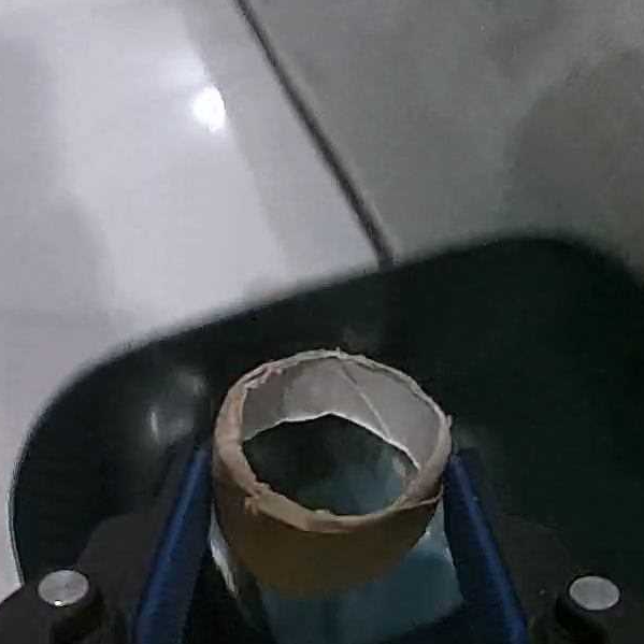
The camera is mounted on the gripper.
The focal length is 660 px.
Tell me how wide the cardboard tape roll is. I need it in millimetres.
40mm.
